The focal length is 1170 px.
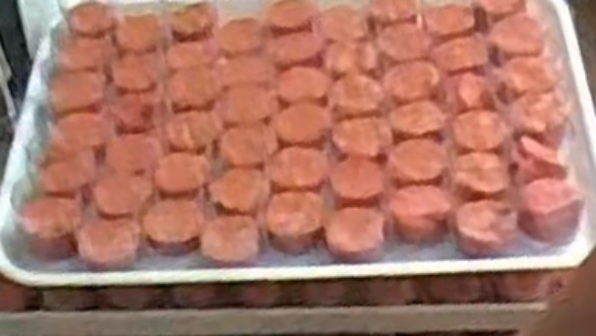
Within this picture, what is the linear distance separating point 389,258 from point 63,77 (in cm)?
30.4

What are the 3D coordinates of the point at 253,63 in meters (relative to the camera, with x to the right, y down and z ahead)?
(-0.034, -0.079, 0.893)

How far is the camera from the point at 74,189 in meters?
0.80

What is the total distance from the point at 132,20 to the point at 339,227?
28.3 cm

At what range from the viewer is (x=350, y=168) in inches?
31.78

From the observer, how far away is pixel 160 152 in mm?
829

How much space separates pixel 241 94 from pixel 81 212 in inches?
6.03

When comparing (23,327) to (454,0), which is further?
(454,0)

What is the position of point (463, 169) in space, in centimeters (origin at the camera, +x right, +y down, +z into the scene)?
(11.2, 0.1, 79.3)

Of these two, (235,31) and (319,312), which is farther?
(235,31)

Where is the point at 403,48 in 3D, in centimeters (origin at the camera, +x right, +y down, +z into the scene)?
(8.1, -9.1, 89.5)

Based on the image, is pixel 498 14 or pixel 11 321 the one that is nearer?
pixel 11 321

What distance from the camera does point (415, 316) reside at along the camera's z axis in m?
0.78

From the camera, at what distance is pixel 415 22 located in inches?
36.10

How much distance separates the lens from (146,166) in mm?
825

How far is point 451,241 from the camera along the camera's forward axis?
75.9 cm

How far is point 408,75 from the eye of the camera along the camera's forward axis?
0.87 m

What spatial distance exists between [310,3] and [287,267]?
274 mm

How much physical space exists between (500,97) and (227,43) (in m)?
0.22

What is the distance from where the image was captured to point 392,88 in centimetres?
86.1

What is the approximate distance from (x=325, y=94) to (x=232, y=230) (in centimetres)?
14.3
